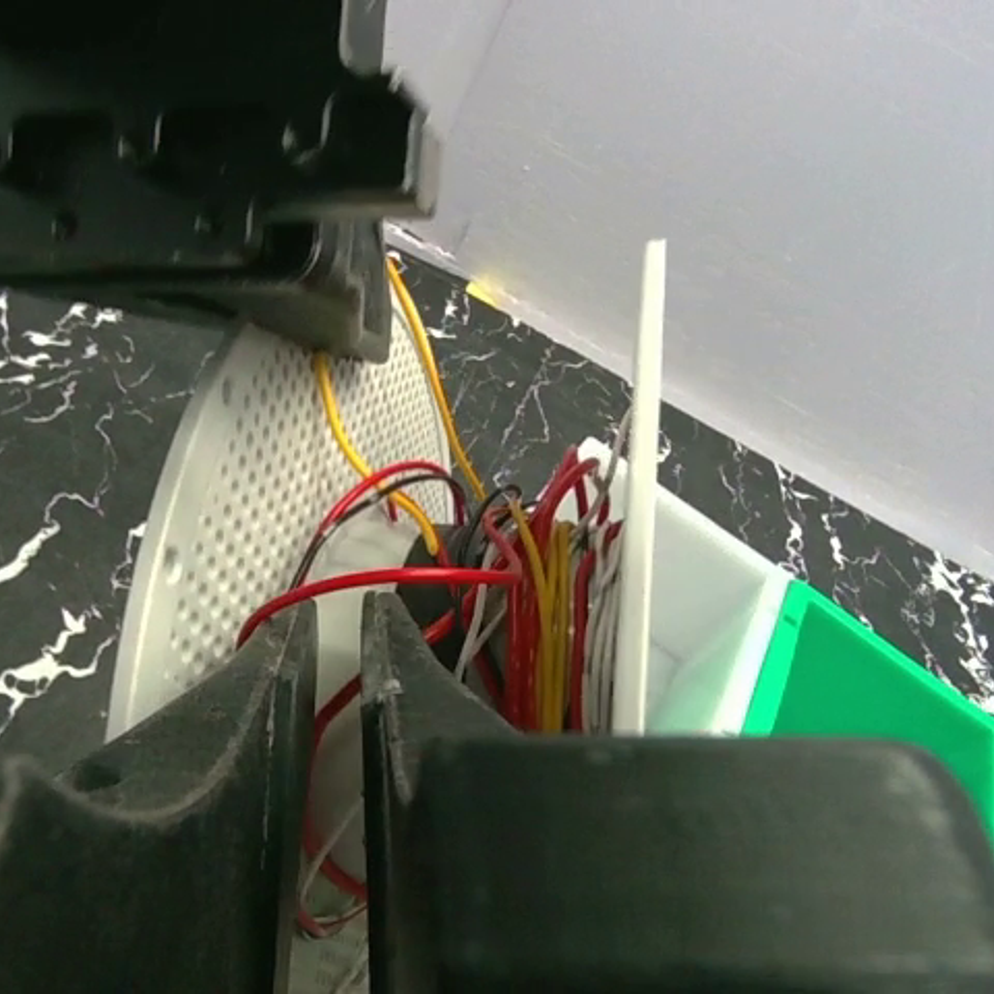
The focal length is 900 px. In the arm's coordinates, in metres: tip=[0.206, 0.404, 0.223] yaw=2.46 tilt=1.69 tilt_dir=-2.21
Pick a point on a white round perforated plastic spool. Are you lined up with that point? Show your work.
White round perforated plastic spool: pixel (255, 471)
Where the gripper would land if lowered vertically: below the picture
Error right in the picture: about -0.018 m
Error up in the picture: about 0.020 m
Picture right, in the arm's axes = (cos(yaw), sin(yaw)) = (cos(2.46), sin(2.46)) = (-0.777, 0.630)
Picture up, in the arm's axes = (-sin(yaw), cos(yaw)) = (-0.630, -0.777)
Move = error right * picture right + error up * picture up = -0.018 * (-0.777, 0.630) + 0.020 * (-0.630, -0.777) = (0.001, -0.027) m
Goal = tip + move = (0.206, 0.404) + (0.001, -0.027) = (0.207, 0.377) m
Distance to move = sqrt(0.001^2 + (-0.027)^2) = 0.027 m
Lined up (within 0.02 m)? 0.027 >= 0.02, so no
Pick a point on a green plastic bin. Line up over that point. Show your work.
Green plastic bin: pixel (841, 684)
Where the gripper would land if lowered vertically: below the picture
Error right in the picture: about 0.302 m
Error up in the picture: about 0.163 m
Picture right, in the arm's axes = (cos(yaw), sin(yaw)) = (cos(2.46), sin(2.46)) = (-0.777, 0.630)
Picture up, in the arm's axes = (-sin(yaw), cos(yaw)) = (-0.630, -0.777)
Move = error right * picture right + error up * picture up = 0.302 * (-0.777, 0.630) + 0.163 * (-0.630, -0.777) = (-0.337, 0.064) m
Goal = tip + move = (0.206, 0.404) + (-0.337, 0.064) = (-0.131, 0.468) m
Distance to move = sqrt((-0.337)^2 + 0.064^2) = 0.343 m
Lined up already (within 0.02 m)? 0.343 >= 0.02, so no
